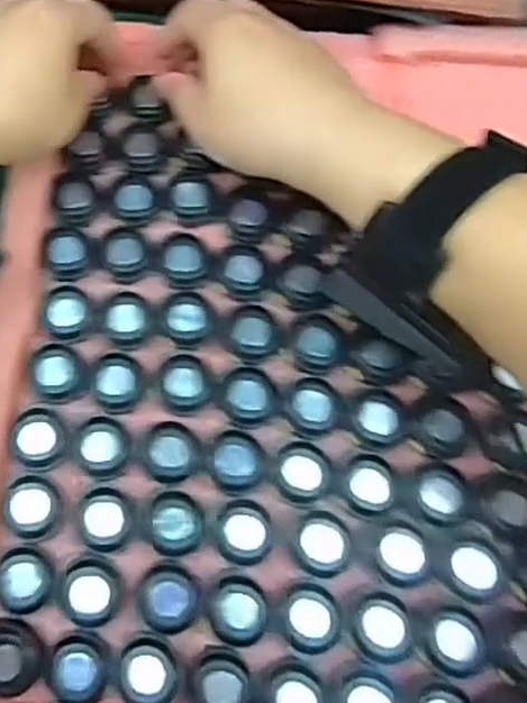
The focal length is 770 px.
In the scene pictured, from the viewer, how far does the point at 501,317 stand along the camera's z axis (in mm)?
288

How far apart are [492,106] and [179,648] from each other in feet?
1.062

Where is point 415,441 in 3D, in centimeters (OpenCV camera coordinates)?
(6.8, 3.9, 39.2)

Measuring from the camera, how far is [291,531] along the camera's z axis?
0.374 meters

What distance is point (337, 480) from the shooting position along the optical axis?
0.376 metres

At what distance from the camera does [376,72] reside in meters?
0.434

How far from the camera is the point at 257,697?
35.8 cm

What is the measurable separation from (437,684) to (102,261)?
0.783ft

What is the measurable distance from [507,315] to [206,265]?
0.156 meters

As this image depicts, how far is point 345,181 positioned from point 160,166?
0.131 metres

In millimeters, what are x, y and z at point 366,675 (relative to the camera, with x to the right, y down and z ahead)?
(39, 133, 370)

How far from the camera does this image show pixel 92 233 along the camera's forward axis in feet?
1.284

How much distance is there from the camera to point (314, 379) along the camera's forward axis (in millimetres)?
388

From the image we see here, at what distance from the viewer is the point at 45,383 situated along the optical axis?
370 mm

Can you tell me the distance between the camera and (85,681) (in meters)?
0.348

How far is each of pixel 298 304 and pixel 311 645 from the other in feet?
0.493

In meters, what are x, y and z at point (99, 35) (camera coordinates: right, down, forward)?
(-0.083, -0.161, 0.361)
